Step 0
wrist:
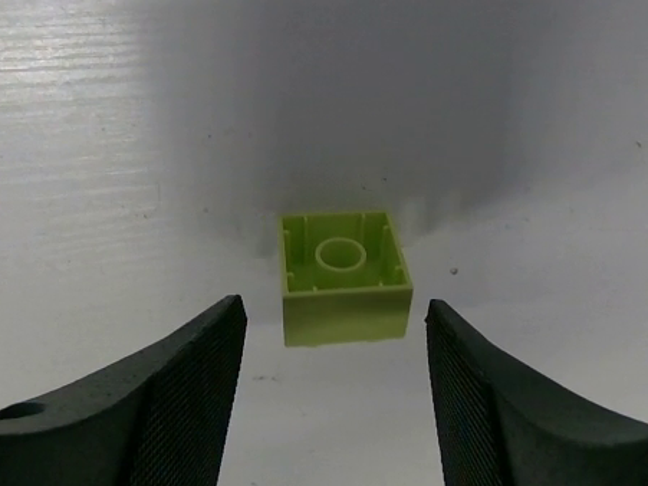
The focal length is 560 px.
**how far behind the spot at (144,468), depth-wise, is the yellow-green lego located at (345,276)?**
approximately 5.2 centimeters

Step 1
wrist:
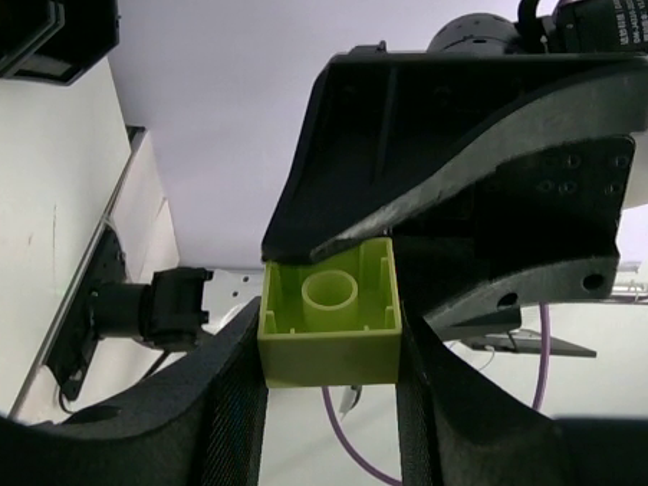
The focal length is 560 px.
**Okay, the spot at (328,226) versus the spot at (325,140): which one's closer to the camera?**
the spot at (328,226)

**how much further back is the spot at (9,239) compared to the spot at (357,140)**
approximately 34.9 centimeters

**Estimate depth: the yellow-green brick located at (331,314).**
approximately 12.8 centimeters

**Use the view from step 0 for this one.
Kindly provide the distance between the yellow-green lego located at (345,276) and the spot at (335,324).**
approximately 1.2 centimeters

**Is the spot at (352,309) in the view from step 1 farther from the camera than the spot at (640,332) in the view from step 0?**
nope

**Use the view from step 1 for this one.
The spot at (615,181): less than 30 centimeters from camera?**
yep

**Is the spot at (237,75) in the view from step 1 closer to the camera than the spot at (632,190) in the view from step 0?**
nope

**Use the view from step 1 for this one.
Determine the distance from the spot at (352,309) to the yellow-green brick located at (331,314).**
approximately 0.6 centimeters

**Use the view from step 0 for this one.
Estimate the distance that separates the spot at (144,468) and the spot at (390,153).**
approximately 9.4 centimeters

